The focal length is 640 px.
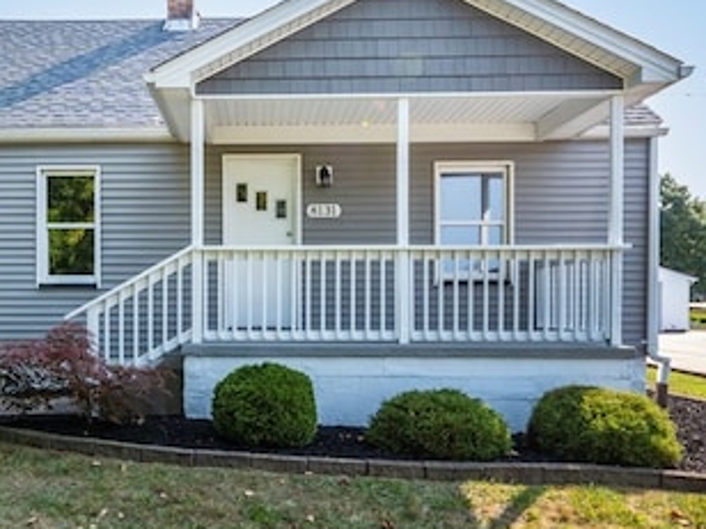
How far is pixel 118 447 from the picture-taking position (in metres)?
5.16

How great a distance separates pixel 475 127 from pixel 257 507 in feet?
21.5

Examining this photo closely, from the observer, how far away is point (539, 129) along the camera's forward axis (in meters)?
9.41

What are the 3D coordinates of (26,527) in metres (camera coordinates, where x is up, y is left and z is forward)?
(-1.66, 2.05, 3.60)

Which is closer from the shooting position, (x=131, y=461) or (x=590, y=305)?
(x=131, y=461)

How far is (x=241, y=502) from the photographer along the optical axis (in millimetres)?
4309

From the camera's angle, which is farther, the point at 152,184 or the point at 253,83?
the point at 152,184

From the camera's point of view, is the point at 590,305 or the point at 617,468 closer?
the point at 617,468

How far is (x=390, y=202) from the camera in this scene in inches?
368

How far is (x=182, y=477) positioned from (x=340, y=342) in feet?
8.10

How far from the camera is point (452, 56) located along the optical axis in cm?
716

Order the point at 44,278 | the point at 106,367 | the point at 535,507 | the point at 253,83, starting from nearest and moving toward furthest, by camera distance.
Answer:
1. the point at 535,507
2. the point at 106,367
3. the point at 253,83
4. the point at 44,278

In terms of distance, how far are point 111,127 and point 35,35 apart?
389cm

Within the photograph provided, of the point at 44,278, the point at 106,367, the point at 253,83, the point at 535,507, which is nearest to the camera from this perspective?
the point at 535,507

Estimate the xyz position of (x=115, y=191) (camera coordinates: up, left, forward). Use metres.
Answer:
(1.05, 3.39, 8.68)

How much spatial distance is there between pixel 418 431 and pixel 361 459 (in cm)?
54

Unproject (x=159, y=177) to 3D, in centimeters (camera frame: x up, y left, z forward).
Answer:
(124, 279, 882)

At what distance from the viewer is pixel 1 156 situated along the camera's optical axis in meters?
8.38

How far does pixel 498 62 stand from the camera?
284 inches

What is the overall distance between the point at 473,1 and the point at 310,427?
471cm

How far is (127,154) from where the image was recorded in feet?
28.6

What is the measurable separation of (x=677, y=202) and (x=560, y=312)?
189 feet

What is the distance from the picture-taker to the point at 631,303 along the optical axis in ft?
31.5
